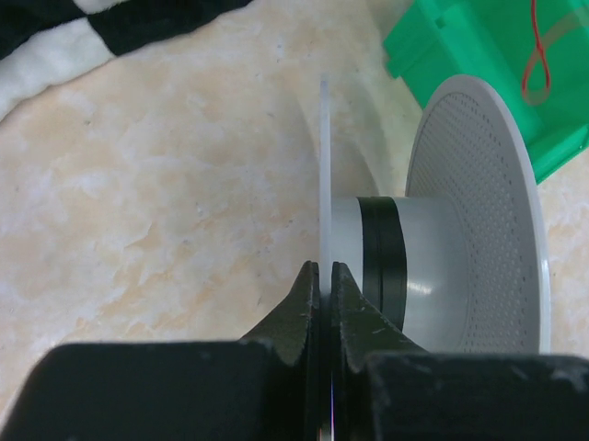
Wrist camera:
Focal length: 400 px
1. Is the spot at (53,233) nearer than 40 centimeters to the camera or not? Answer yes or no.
yes
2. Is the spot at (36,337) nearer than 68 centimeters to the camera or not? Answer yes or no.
yes
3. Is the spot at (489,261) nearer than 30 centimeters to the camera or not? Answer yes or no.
yes
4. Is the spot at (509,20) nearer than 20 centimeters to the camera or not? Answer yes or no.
no
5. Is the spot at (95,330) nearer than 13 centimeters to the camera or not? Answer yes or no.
no
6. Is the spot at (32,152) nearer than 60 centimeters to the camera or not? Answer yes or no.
yes
